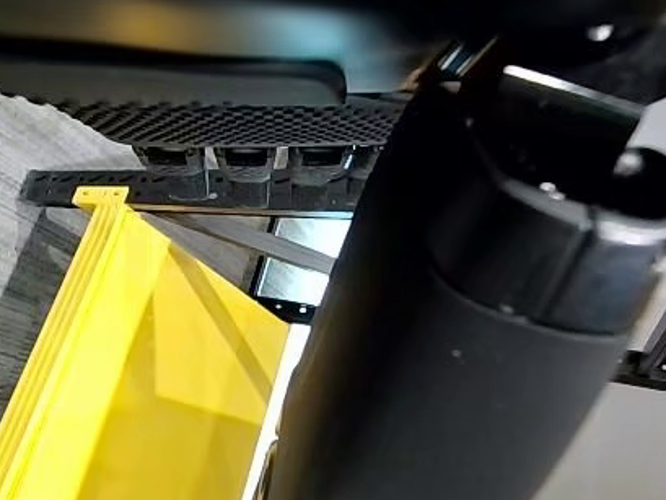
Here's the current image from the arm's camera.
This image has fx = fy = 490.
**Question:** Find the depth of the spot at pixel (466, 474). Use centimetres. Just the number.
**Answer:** 6.4

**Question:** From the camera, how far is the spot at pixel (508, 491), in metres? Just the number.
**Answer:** 0.065

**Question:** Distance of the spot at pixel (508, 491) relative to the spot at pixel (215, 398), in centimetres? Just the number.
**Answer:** 65.5

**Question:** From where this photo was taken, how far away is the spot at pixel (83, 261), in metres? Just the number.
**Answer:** 0.488

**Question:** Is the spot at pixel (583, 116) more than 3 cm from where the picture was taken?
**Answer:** yes

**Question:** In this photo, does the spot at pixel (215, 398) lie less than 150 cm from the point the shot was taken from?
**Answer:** yes

